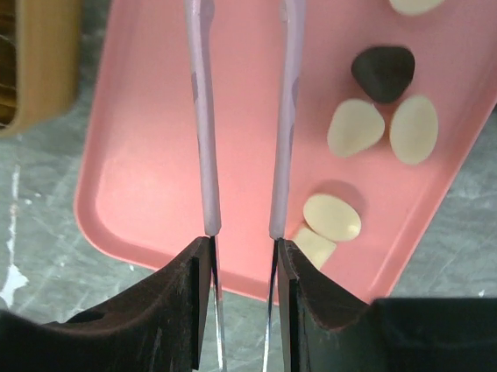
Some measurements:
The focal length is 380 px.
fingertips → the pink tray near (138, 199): 129mm
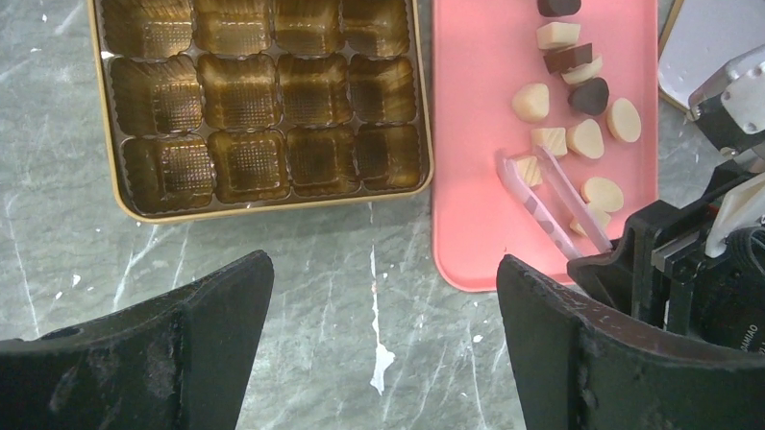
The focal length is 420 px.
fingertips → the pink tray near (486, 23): 267mm
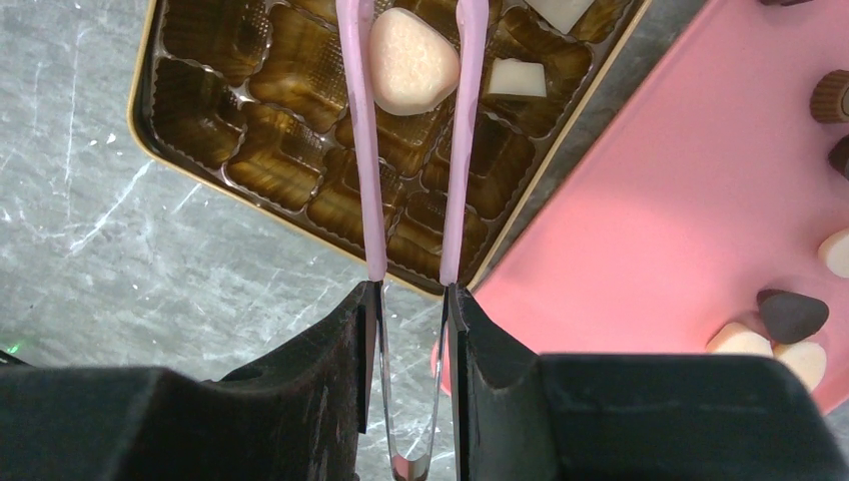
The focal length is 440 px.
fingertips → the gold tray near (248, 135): 127mm
